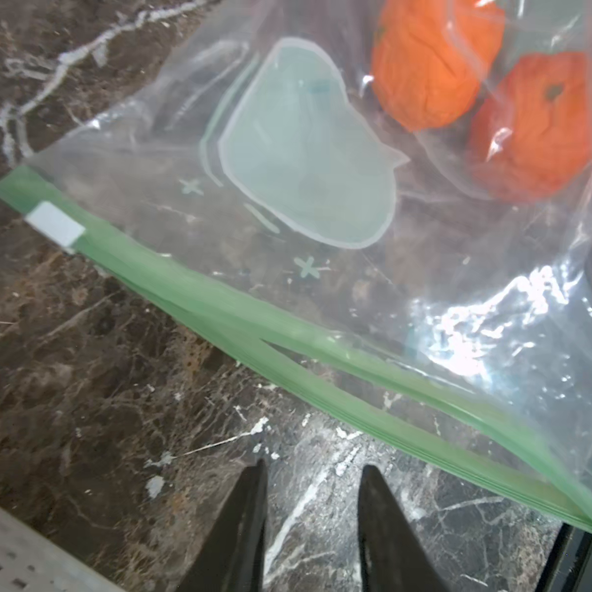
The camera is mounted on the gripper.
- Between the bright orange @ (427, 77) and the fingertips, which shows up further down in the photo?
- The fingertips are further down in the photo.
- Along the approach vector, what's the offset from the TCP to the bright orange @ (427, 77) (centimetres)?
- Along the gripper's pointing direction, the bright orange @ (427, 77) lies ahead of the fingertips by 14.7 cm.
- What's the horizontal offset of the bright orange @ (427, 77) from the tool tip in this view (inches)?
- The left-right offset of the bright orange @ (427, 77) with respect to the end effector is 2.5 in to the right.
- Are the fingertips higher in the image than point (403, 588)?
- Yes.
